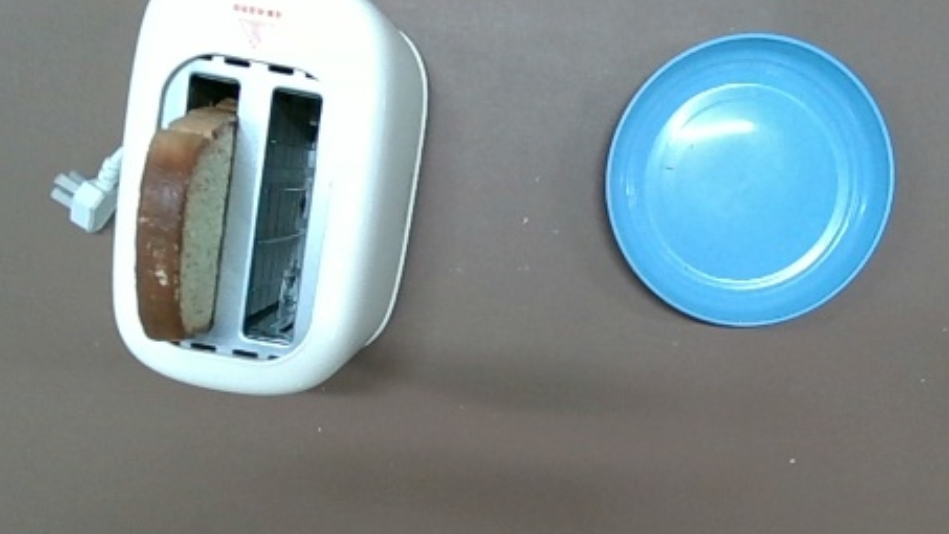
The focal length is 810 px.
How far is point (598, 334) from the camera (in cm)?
59.1
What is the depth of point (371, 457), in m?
0.600
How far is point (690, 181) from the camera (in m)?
0.568
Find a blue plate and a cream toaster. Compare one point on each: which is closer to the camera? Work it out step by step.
Blue plate: at (748, 181), depth ≈ 57.0 cm
Cream toaster: at (271, 181), depth ≈ 42.7 cm
Depths: 42.7 < 57.0
Closer to the camera: cream toaster
